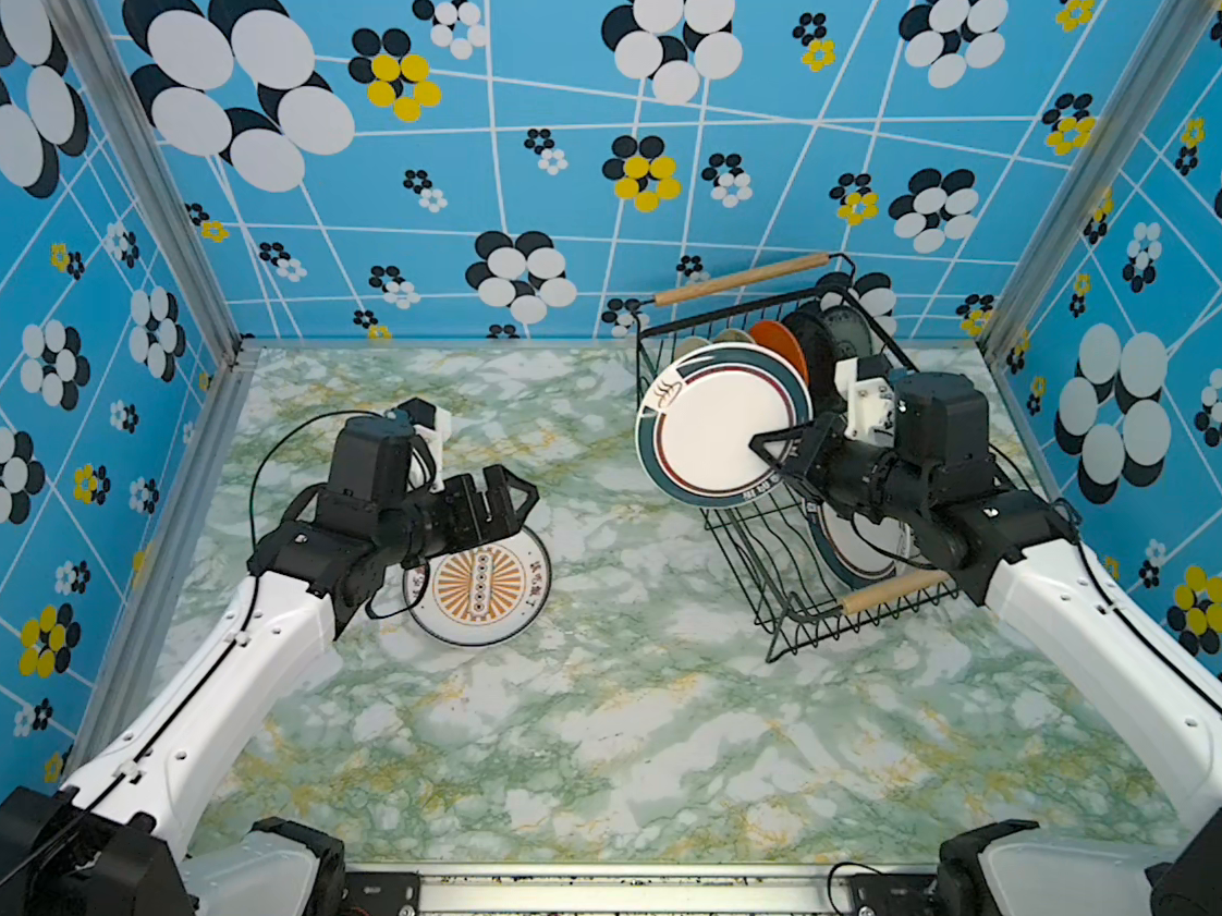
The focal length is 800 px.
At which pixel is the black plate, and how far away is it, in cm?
(810, 328), 103.9 cm
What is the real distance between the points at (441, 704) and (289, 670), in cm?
39.5
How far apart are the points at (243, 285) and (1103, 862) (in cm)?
115.3
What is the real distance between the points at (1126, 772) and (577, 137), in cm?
93.0
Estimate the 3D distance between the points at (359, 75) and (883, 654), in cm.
90.6
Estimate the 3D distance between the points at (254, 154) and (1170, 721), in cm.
104.8
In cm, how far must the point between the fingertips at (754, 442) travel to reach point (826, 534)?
26.3
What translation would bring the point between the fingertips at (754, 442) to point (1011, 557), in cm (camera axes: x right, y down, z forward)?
11.4, 6.9, -25.4
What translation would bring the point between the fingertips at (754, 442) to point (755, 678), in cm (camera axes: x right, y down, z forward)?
2.6, 26.9, 10.4
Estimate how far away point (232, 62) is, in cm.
93.0
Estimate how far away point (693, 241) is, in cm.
112.1
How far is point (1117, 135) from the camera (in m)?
0.96
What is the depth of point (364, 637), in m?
0.93
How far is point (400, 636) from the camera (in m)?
0.93
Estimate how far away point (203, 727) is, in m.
0.46
